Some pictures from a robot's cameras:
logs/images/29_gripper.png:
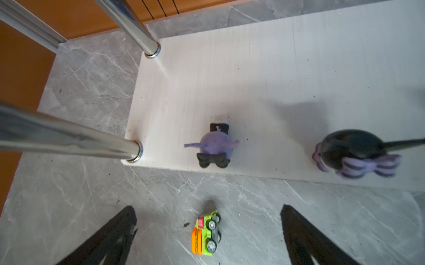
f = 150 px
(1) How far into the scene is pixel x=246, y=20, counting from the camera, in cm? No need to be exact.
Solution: about 30 cm
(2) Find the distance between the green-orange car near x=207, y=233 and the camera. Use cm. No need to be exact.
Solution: about 20 cm
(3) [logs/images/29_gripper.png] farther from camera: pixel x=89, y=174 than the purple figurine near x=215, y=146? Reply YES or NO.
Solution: YES
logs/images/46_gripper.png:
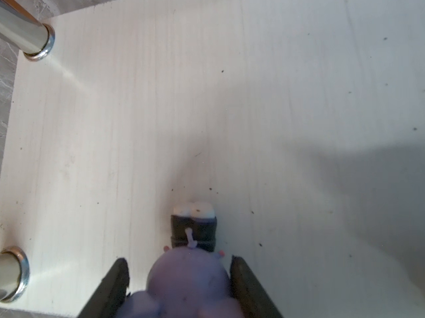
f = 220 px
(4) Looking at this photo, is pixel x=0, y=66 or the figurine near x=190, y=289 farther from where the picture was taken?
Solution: pixel x=0, y=66
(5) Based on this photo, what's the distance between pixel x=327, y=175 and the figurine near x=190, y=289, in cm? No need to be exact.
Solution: about 8 cm
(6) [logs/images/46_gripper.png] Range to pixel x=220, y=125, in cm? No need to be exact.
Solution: about 13 cm
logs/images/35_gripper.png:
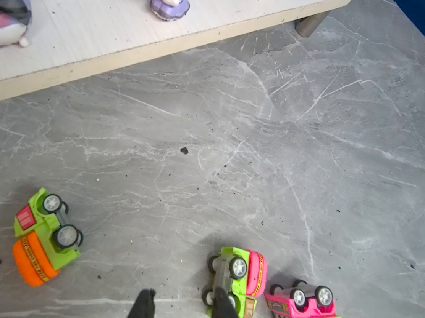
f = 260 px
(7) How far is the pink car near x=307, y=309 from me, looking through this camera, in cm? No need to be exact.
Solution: about 19 cm
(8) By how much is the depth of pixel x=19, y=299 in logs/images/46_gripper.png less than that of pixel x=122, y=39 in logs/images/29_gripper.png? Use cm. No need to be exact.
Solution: 25 cm
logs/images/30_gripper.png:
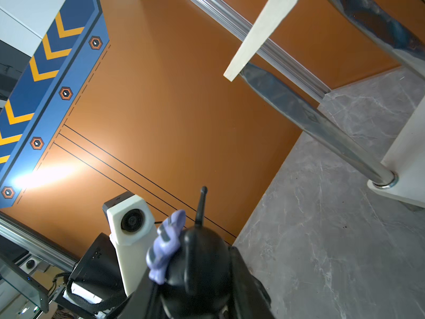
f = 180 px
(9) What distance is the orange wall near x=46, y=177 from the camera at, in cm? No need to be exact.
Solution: about 60 cm
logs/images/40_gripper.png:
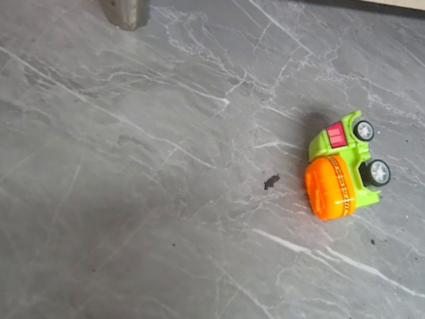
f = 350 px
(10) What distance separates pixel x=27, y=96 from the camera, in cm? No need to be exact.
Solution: about 18 cm
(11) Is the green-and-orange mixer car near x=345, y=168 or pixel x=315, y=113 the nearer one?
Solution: the green-and-orange mixer car near x=345, y=168
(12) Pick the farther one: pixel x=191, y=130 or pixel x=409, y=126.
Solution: pixel x=409, y=126
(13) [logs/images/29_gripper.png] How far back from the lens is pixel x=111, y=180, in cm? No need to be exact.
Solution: about 29 cm
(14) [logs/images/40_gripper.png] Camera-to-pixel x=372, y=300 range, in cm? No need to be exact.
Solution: about 17 cm
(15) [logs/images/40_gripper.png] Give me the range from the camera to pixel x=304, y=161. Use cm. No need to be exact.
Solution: about 19 cm
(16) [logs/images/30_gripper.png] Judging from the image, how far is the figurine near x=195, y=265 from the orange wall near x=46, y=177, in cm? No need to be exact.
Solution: about 80 cm
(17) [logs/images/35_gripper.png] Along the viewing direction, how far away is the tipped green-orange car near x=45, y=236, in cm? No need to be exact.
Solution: about 15 cm
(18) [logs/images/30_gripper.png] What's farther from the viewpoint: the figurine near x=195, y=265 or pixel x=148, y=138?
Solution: pixel x=148, y=138
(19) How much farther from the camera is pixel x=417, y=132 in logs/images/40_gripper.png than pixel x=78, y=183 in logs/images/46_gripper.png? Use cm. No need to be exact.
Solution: 8 cm
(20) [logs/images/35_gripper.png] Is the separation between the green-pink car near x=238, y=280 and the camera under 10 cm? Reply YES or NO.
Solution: NO
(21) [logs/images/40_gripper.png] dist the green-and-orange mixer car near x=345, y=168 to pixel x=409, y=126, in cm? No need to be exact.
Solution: about 9 cm
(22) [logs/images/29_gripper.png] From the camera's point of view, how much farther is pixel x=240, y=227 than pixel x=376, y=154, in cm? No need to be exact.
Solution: about 11 cm
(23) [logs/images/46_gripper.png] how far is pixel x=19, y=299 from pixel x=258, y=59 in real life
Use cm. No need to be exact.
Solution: about 20 cm
